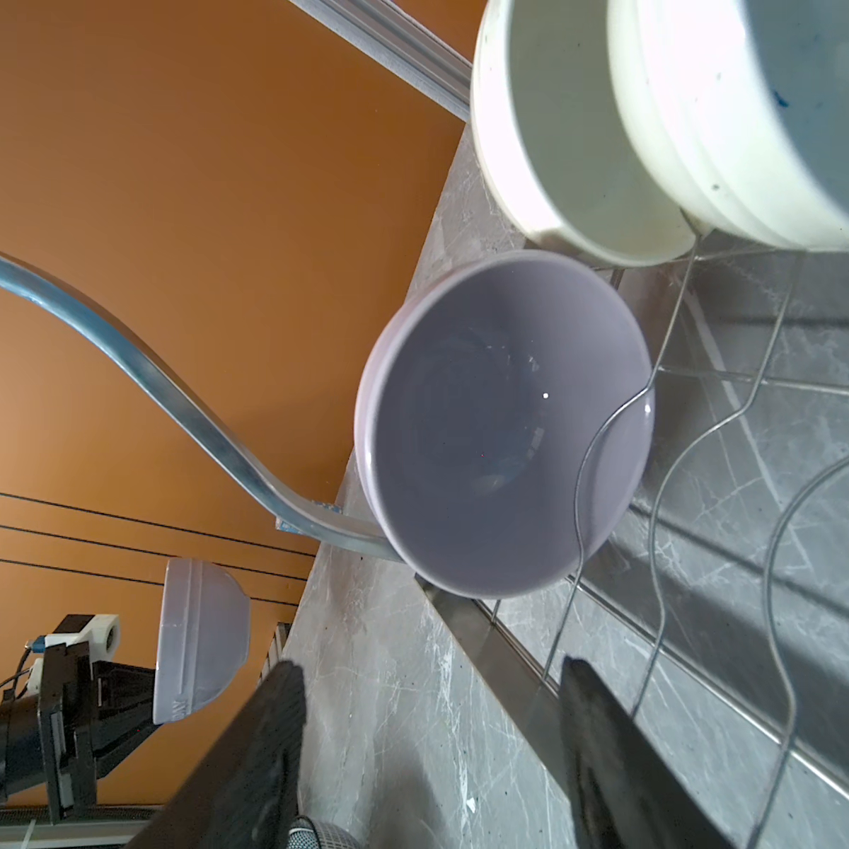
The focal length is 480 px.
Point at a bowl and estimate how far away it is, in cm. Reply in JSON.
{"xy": [511, 355], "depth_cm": 19.8}
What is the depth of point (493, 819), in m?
0.240
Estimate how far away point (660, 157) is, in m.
0.118
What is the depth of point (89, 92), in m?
0.489
